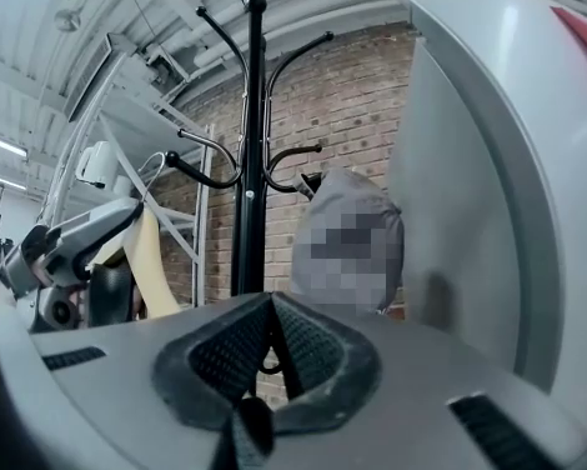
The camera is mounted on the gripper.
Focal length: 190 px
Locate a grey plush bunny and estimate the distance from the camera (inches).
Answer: No grey plush bunny in this image
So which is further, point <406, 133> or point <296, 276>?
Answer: Point <406, 133>
